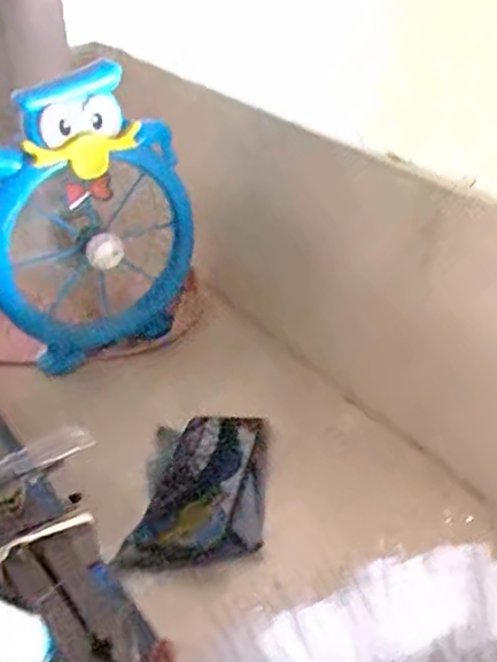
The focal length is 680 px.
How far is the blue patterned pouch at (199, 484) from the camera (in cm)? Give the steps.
Edge pixels: (120, 546), (262, 545)
Real span ≈ 13.0 cm
Span in the image = √((262 - 120)² + (546 - 545)²) = 142 px
Distance = focal length · real span / span in the image = 680 · 13.0 / 142 = 62.3 cm
